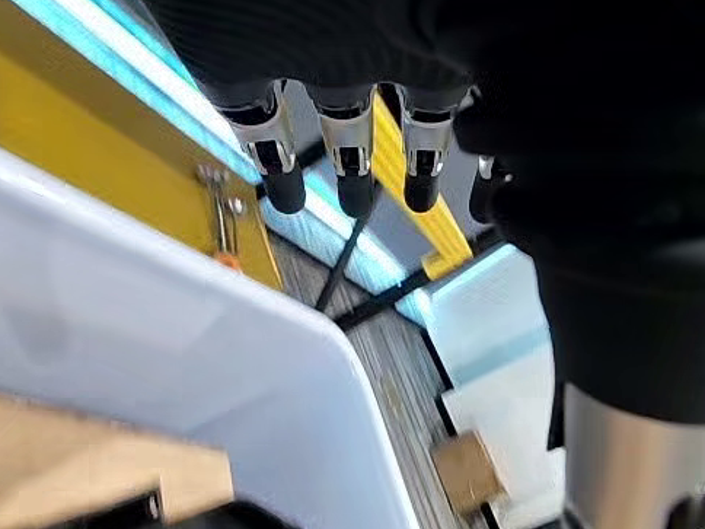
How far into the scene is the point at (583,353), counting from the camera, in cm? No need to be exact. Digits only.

6

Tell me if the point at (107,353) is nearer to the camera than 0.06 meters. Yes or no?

No.

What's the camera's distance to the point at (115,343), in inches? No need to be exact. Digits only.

6

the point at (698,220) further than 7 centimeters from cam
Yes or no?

No.

